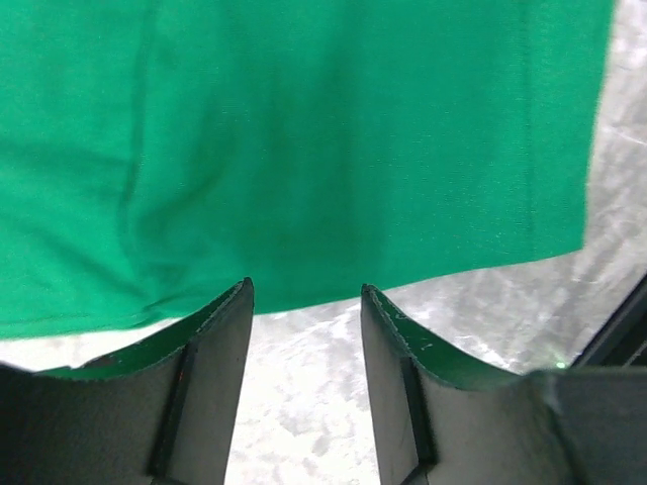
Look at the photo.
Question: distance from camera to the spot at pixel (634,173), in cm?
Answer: 15.6 centimetres

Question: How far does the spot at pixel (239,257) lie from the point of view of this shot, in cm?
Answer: 16.5 centimetres

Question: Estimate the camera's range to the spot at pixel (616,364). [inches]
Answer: 7.9 inches

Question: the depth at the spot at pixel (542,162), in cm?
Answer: 15.2 centimetres

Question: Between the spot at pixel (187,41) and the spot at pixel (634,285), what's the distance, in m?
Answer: 0.214 metres

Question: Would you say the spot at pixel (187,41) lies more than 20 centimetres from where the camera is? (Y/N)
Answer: N

